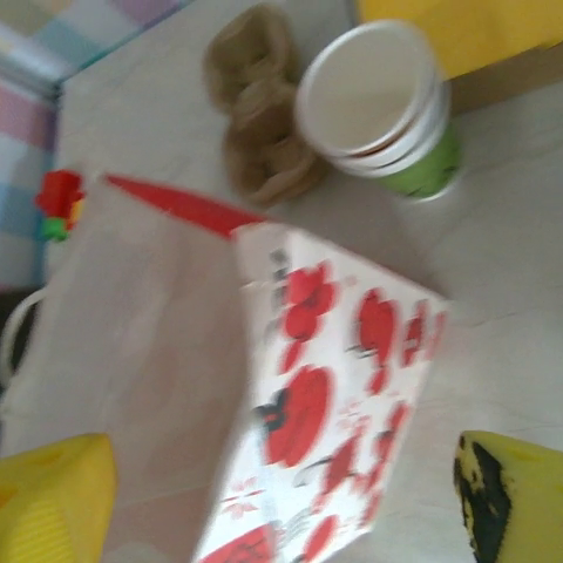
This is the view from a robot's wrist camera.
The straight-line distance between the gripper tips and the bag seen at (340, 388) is 16.4 cm.
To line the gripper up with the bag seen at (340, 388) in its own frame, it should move 3.3 cm to the right and 9.1 cm down.
